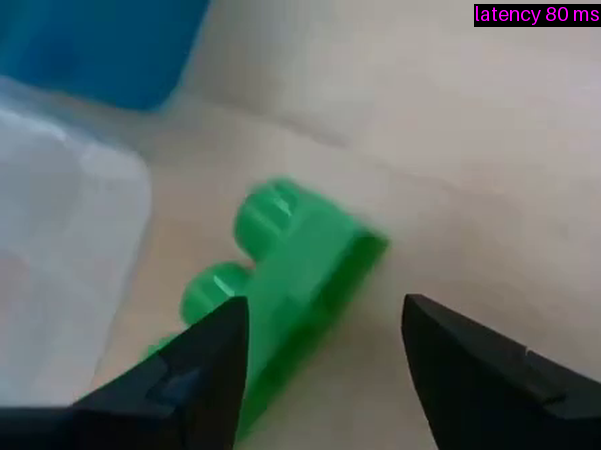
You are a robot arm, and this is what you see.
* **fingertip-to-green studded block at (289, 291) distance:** 0.7 inches
